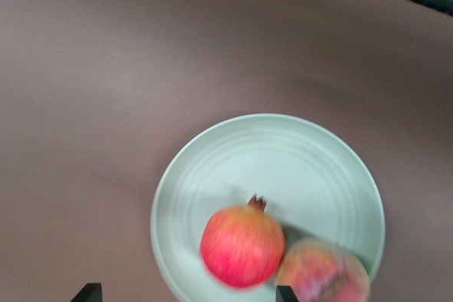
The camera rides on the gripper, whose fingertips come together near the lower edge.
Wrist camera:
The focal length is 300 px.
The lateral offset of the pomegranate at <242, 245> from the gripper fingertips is 3.9 centimeters right.
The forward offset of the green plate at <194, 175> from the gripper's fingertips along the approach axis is 15.2 centimeters.
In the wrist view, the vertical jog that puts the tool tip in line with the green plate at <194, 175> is 5.1 centimeters up.
